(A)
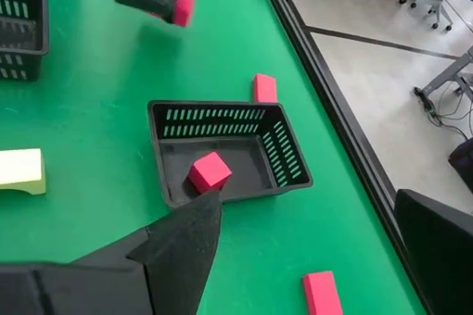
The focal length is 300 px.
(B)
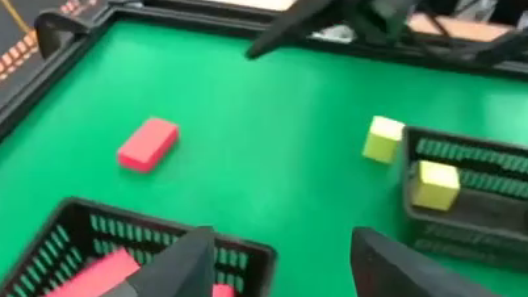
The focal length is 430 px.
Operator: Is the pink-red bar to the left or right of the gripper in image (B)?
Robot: left
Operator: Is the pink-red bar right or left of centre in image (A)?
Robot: right
